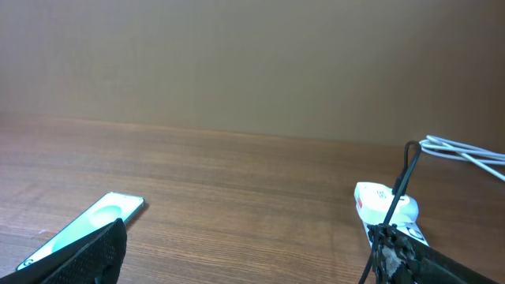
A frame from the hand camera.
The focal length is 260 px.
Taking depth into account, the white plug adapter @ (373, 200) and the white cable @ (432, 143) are 38.1 cm apart.
